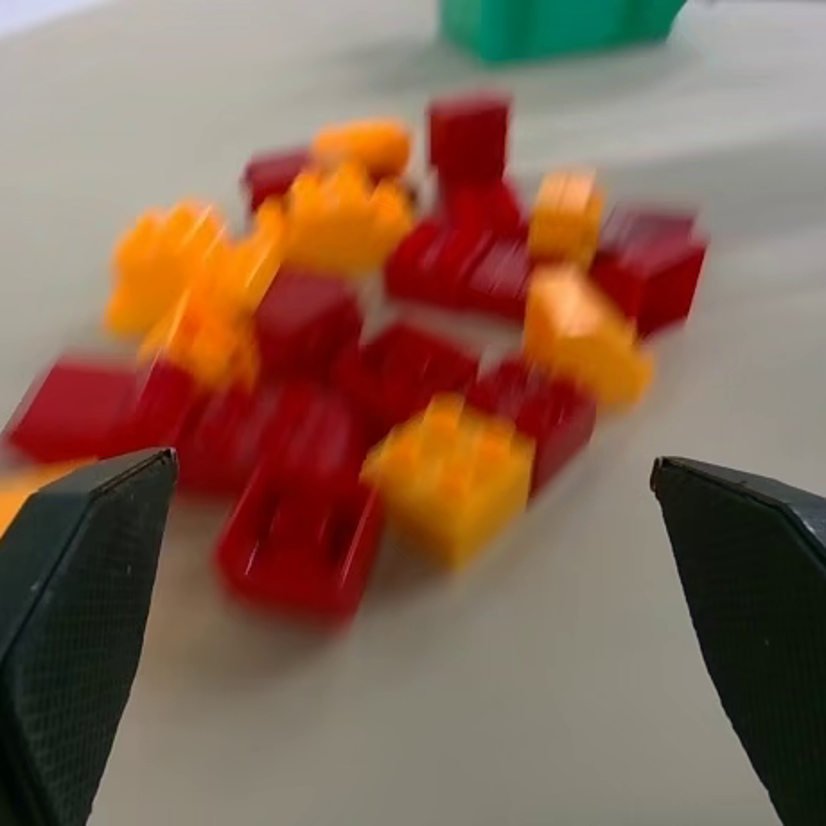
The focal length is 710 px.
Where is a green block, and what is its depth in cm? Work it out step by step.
Position in the image: (503, 31)
Endpoints: (442, 31), (668, 31)
Size in the image = 668 - 442 = 226 px
Real size ≈ 15.8 cm
Distance from the camera = focal length × real size / size in the image = 710 × 15.8 / 226 = 49.6 cm
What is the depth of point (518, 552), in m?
0.164
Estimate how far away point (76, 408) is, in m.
0.186
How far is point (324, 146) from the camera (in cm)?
30.4
